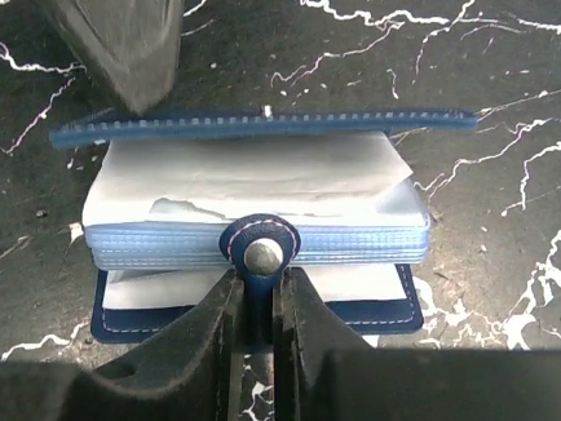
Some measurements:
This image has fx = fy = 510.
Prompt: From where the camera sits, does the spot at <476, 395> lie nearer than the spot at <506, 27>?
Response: Yes

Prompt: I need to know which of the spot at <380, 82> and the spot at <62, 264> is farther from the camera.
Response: spot at <380, 82>

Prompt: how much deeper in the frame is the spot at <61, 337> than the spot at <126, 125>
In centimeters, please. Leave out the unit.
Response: 5.9

